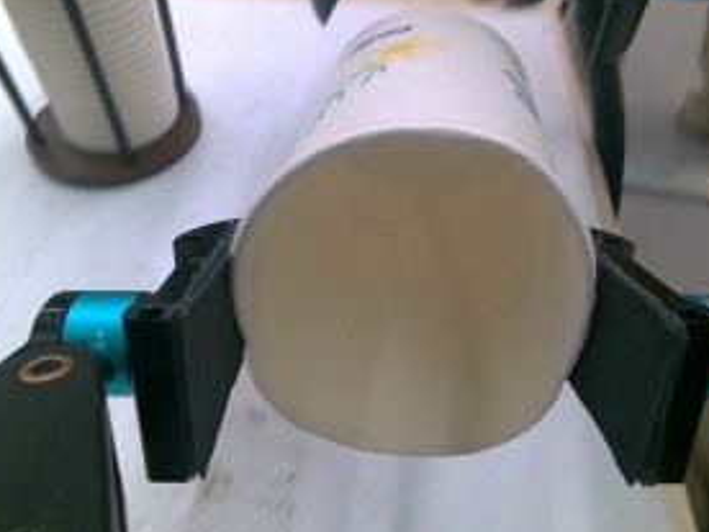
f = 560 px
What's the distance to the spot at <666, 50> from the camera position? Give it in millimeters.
1568 mm.
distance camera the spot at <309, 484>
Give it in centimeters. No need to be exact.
22 cm.
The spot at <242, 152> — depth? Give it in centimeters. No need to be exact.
35 cm.
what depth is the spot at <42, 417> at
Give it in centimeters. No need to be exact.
6 cm.
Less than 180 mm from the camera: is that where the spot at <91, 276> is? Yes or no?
No.
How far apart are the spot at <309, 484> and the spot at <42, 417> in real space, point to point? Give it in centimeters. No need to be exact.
17 cm.
